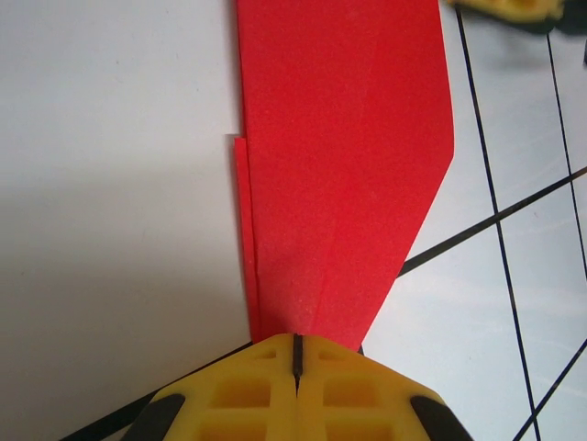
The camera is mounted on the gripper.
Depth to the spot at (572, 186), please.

8.8 inches.

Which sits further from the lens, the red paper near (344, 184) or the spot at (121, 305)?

The red paper near (344, 184).

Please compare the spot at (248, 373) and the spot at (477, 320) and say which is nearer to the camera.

The spot at (248, 373).

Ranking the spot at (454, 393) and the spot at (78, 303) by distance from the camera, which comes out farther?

The spot at (454, 393).

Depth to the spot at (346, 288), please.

4.3 inches.

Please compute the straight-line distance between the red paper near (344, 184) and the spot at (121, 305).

2.7 inches.

